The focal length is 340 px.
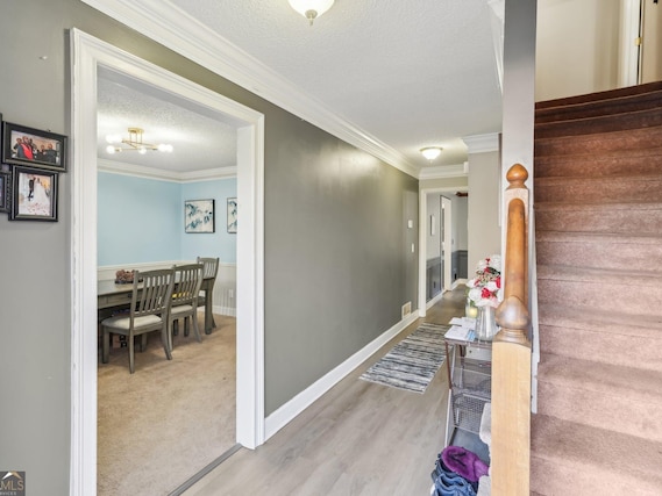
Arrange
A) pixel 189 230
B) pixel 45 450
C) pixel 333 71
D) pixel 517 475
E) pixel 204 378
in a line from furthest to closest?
1. pixel 189 230
2. pixel 204 378
3. pixel 333 71
4. pixel 45 450
5. pixel 517 475

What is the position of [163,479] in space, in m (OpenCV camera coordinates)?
(-0.95, 1.32, 1.88)

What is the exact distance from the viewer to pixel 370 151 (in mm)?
3883

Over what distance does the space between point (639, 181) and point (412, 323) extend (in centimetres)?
367

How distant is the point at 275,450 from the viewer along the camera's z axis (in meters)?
2.18

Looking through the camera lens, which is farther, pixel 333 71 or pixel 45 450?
pixel 333 71

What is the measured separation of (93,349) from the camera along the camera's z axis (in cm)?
133

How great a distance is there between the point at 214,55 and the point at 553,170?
235 cm

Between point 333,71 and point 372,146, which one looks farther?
point 372,146

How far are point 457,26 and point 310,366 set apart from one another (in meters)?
2.54

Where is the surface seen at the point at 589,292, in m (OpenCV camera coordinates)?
(1.29, 0.22, 1.71)

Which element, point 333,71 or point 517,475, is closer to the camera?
point 517,475

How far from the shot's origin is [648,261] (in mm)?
1743

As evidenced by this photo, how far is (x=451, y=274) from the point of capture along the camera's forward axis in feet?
28.2

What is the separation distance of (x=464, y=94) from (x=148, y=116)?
2805mm

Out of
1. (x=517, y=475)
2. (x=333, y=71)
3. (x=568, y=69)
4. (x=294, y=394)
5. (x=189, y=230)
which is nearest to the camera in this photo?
(x=517, y=475)

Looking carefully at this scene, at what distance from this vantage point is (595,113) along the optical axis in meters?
2.77

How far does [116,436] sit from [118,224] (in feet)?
12.5

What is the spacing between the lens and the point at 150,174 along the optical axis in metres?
5.52

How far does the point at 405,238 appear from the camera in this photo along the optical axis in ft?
16.6

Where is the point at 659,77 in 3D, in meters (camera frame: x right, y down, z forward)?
(2.80, -1.46, 2.94)

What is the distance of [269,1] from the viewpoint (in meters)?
1.53

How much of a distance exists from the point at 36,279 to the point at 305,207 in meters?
1.82
